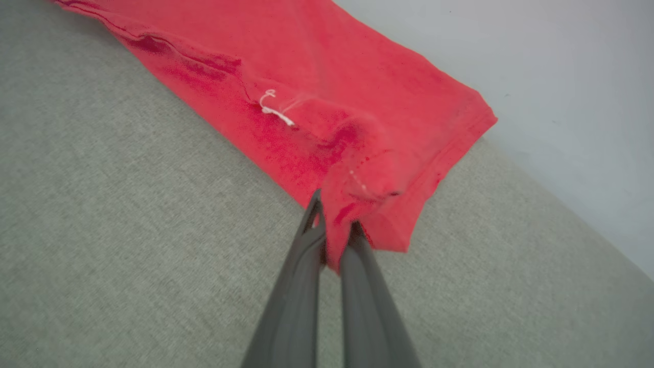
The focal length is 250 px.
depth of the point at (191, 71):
17.9 centimetres
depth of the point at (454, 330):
16.1 centimetres
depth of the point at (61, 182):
14.2 centimetres
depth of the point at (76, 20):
19.2 centimetres
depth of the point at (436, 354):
15.2 centimetres
